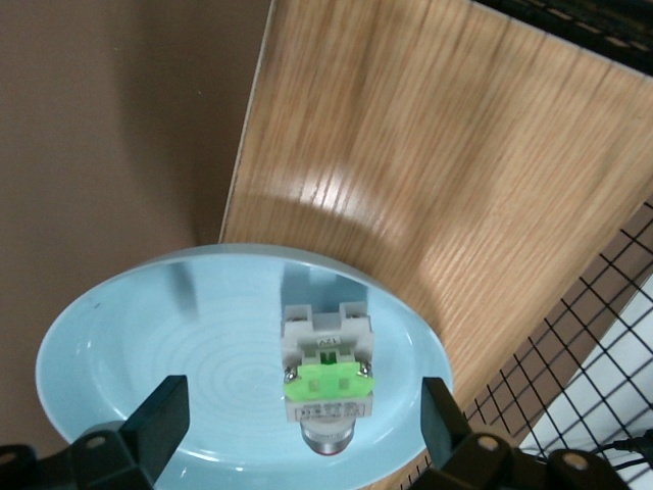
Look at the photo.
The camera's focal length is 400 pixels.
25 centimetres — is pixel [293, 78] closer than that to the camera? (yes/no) Yes.
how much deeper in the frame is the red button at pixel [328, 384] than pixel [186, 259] 2.2 centimetres.
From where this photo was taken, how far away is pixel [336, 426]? 17.3 centimetres.
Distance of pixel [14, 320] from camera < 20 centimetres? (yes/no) No.
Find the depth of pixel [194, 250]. 14.1 centimetres.
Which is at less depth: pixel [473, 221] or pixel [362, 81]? Pixel [362, 81].
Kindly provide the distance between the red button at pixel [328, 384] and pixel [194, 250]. 7.3 centimetres.
